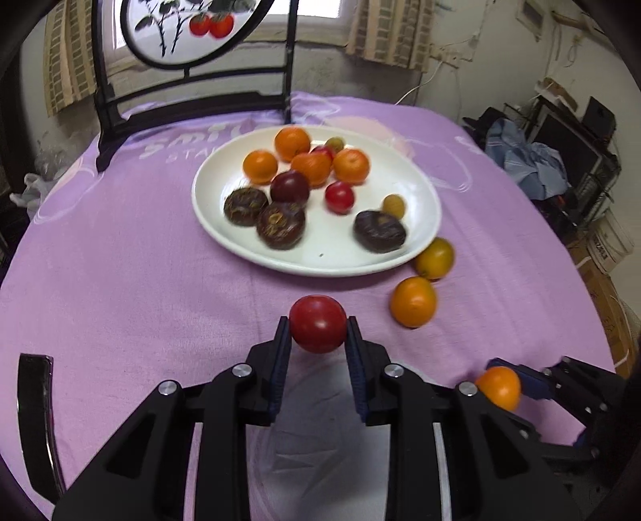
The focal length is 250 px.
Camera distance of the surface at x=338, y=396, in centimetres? 14.7 cm
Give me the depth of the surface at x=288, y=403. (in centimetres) 14.1 cm
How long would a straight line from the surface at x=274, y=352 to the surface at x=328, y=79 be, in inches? 43.1 in
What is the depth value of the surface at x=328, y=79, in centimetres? 82.7 cm
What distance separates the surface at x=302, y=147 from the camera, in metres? 0.272 m
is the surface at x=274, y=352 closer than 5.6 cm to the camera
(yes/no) no
